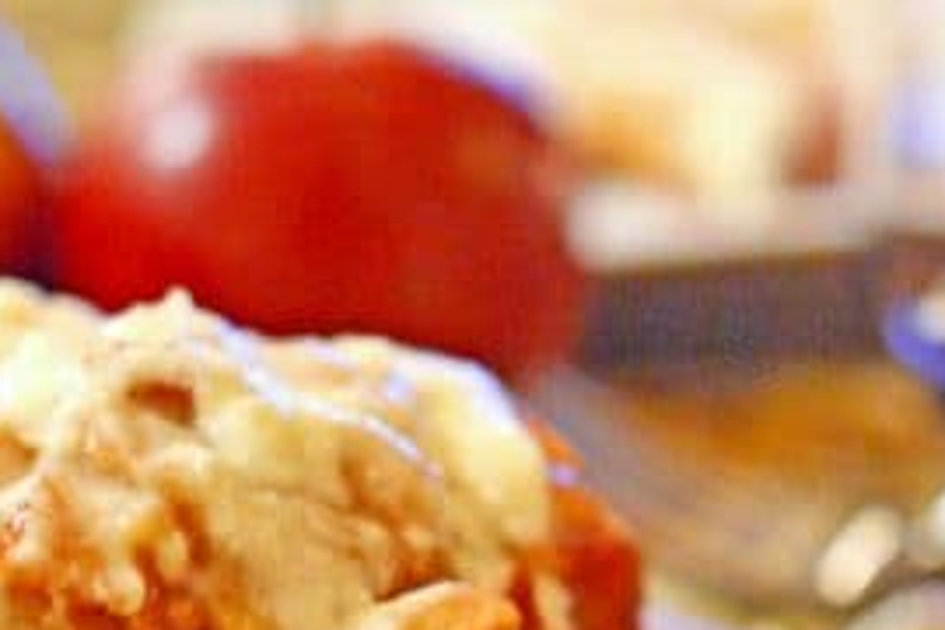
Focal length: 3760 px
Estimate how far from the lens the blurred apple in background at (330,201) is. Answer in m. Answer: 0.565
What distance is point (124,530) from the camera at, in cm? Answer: 37.8
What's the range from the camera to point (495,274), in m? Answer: 0.576
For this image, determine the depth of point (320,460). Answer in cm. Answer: 39.2
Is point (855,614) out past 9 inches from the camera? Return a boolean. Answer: true
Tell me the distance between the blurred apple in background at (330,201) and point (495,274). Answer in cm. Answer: 2.9
